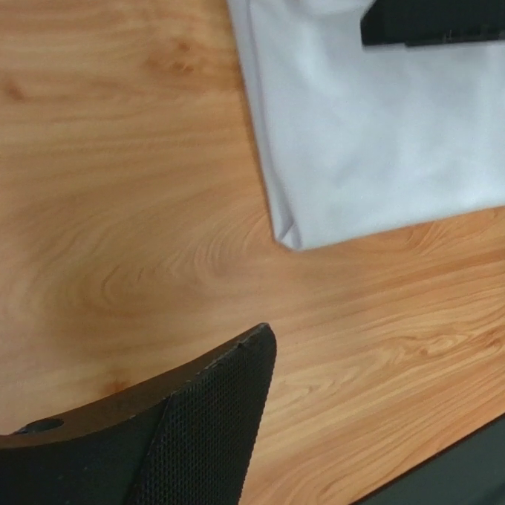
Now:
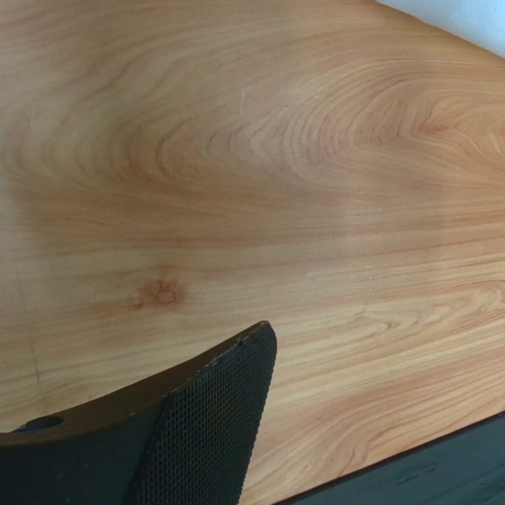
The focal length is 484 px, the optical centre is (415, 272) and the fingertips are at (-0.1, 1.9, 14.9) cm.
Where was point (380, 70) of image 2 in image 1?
[254, 204]
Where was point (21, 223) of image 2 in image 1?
[10, 355]
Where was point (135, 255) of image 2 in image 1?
[94, 365]
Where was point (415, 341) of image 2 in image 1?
[337, 399]
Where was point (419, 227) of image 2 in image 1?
[316, 307]
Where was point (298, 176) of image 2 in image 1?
[209, 286]
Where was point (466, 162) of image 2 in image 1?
[342, 252]
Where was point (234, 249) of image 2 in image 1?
[168, 348]
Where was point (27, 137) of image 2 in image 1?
[10, 296]
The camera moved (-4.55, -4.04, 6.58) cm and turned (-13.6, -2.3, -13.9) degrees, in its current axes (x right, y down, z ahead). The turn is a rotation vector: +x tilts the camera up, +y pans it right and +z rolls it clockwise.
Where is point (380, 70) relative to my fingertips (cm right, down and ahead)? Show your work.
In image 1: (254, 204)
Lens distortion: small
Without the rotation = (254, 204) rotated by (13.6, 2.3, 13.9) degrees = (301, 45)
Disparity in x = 301 − 380 = -79 px
Pixels from centre = 301 − 415 = -114 px
Depth = (focal length × move right − pixels from centre × move ahead) / disparity = (484 × (-4.55) − (-114) × 6.58) / (-79) = (-2202.2 − (-750.12)) / (-79) = -1452.08 / (-79) = 18.4 cm
Right of the camera = (x − centre x) × depth / focal length = (380 − 415) × 18.4 / 484 = -1.3 cm
Down from the camera = (y − centre y) × depth / focal length = (70 − 272) × 18.4 / 484 = -7.7 cm
From the fingertips = (right, down, depth) − fingertips = (-1.3, -7.7, 18.4) − (-0.1, 1.9, 14.9) = (-1.2, -9.6, 3.5) cm
Between the fingers? no
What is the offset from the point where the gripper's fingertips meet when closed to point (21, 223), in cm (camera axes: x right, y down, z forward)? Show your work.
In image 1: (10, 355)
Lens distortion: small
Without the rotation = (10, 355) rotated by (13.6, 2.3, 13.9) degrees = (43, 144)
Disparity in y = 144 − 223 = -79 px
Pixels from centre = 144 − 272 = -128 px
Depth = (focal length × move down − pixels from centre × move ahead) / disparity = (484 × (-4.04) − (-128) × 6.58) / (-79) = (-1955.36 − (-842.24)) / (-79) = -1113.12 / (-79) = 14.1 cm
Right of the camera ≈ -11.6 cm
Down from the camera ≈ -1.5 cm
From the fingertips = (right, down, depth) − fingertips = (-11.6, -1.5, 14.1) − (-0.1, 1.9, 14.9) = (-11.5, -3.4, -0.8) cm
Between the fingers? no
